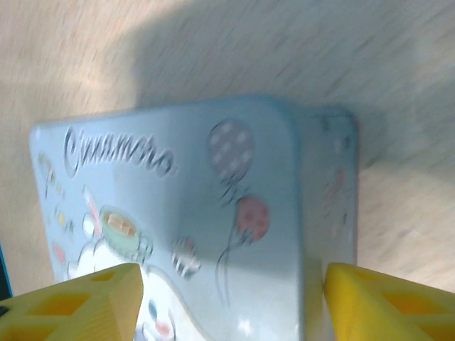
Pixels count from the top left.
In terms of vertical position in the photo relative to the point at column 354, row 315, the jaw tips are further up.
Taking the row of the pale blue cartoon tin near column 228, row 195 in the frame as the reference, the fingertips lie below it.
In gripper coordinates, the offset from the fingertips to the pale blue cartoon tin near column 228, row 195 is 0.1 cm to the left, 2.6 cm up and 0.9 cm forward.
